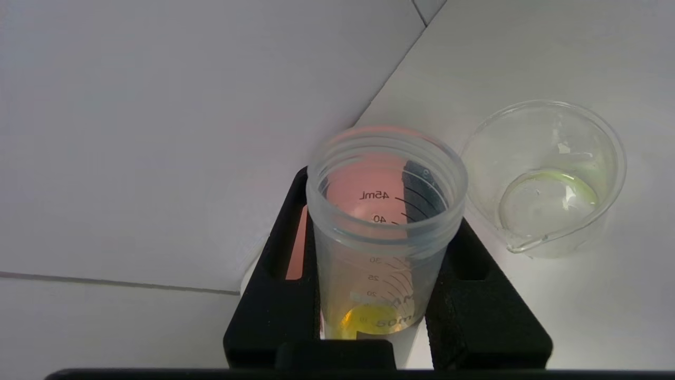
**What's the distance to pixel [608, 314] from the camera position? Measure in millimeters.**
233 mm

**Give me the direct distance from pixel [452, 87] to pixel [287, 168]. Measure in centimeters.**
19.4 cm

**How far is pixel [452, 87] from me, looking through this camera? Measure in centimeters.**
34.9 cm

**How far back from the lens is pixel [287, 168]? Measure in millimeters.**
378 mm

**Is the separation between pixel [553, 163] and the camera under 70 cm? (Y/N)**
Y

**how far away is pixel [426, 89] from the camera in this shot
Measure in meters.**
0.365 m

